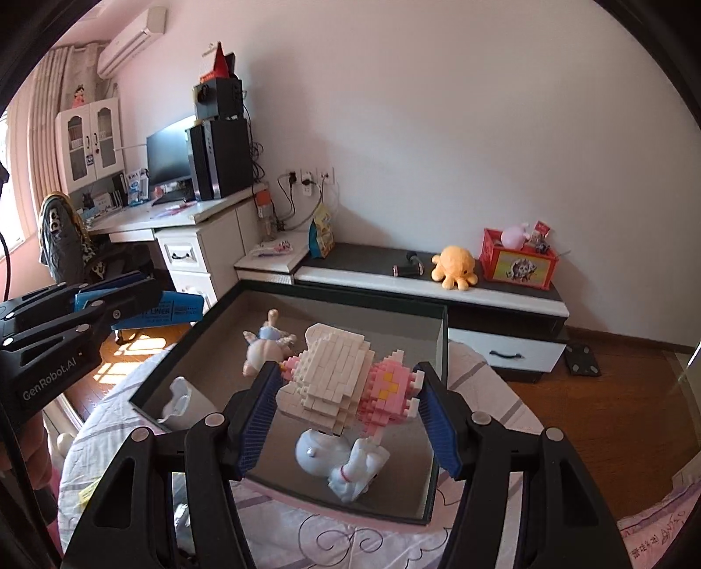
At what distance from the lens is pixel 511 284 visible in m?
0.998

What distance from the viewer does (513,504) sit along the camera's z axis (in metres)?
0.148

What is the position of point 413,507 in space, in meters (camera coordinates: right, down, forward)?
(0.054, 0.166, 0.165)

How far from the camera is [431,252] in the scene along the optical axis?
1.243 meters

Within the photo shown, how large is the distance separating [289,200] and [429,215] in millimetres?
694

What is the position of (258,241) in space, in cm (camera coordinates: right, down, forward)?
(-44.3, -29.8, 130.4)

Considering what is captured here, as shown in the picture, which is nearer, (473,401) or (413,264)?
(473,401)

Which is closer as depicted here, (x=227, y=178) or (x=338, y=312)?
(x=338, y=312)

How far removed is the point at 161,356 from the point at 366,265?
943 mm

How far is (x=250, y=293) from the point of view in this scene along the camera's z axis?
1.208ft

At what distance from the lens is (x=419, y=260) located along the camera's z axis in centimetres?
111.1

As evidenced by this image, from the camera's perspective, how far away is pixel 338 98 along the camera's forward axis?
966mm

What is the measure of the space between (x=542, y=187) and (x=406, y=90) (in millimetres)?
743

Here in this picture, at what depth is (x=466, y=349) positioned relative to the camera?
1.032ft

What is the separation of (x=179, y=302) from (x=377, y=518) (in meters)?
0.195

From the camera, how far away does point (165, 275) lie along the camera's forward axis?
1962 millimetres

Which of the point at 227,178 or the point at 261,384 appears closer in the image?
the point at 261,384

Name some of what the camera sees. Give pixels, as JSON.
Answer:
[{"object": "patterned sheet", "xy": [351, 539]}]
